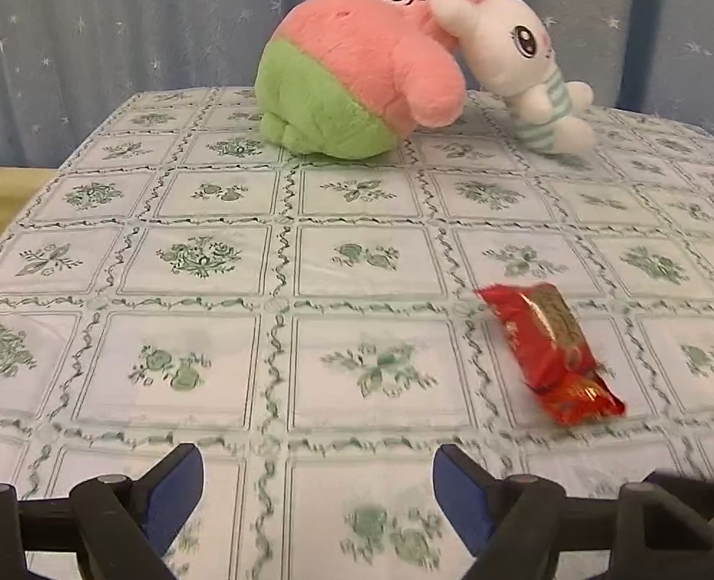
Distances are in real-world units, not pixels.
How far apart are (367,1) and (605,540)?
42.1cm

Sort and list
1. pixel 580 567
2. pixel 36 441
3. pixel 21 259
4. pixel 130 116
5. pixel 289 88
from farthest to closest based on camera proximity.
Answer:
pixel 130 116, pixel 289 88, pixel 21 259, pixel 36 441, pixel 580 567

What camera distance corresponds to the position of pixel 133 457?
211mm

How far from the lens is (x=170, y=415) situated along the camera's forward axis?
230 millimetres

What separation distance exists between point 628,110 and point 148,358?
782mm

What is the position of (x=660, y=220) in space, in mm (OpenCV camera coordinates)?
(256, -62, 399)

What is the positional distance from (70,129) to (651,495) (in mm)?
1104

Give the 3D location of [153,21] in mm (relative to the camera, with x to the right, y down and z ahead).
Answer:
(-318, -441, 746)

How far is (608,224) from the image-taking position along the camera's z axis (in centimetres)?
38.6

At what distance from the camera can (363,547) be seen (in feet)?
0.61

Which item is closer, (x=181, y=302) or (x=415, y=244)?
(x=181, y=302)

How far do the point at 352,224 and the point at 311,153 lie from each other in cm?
11.3

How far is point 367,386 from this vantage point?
25.2 centimetres

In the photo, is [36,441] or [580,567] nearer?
[580,567]

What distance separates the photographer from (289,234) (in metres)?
0.35

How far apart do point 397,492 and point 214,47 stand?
0.77 metres

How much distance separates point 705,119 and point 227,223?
0.77m

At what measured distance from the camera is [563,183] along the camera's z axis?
439 mm

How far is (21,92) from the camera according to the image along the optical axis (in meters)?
0.89

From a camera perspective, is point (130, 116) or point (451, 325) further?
point (130, 116)

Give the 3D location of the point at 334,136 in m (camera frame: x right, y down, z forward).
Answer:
(-0.017, -0.118, 0.401)

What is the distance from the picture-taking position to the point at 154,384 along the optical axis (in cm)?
24.4

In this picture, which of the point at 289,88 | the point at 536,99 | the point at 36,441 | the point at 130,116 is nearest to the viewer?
the point at 36,441
